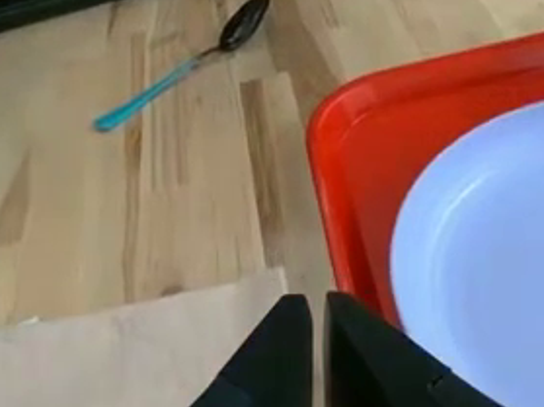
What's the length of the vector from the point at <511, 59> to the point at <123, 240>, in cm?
32.0cm.
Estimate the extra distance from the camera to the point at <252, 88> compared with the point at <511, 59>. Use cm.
7.3cm.
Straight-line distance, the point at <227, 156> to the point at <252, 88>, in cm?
9.0cm.
